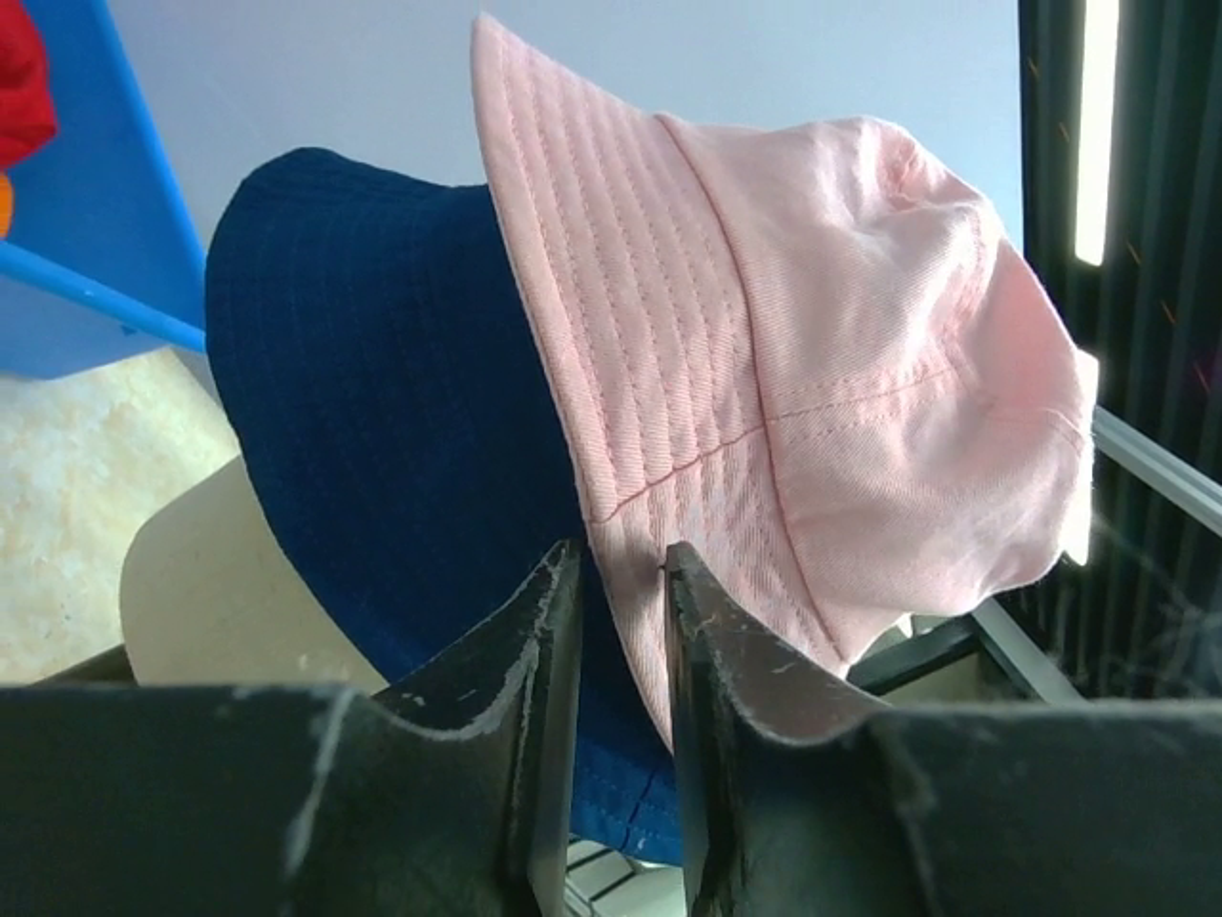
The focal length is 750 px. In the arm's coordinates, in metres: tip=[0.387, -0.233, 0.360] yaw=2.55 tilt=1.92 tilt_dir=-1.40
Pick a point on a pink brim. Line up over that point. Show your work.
Pink brim: at (648, 384)
Going straight down, the gripper lands at: (625, 555)
Error right in the image ≈ -0.028 m (measured parallel to the ground, though from here the point appears right of the landing spot)
Error up in the image ≈ 0.004 m
Image right, in the arm's axes = (cos(yaw), sin(yaw)) = (cos(2.55), sin(2.55)) = (-0.830, 0.558)
Image up, in the arm's axes = (-sin(yaw), cos(yaw)) = (-0.558, -0.830)
Move = error right · image right + error up · image up = -0.028 · (-0.830, 0.558) + 0.004 · (-0.558, -0.830) = (0.021, -0.019) m
New position = tip + move = (0.387, -0.233) + (0.021, -0.019) = (0.408, -0.252) m
Length of the move = √(0.021² + (-0.019)²) = 0.028 m
Lined up to begin with (within 0.02 m)? 0.028 ≥ 0.02, so no
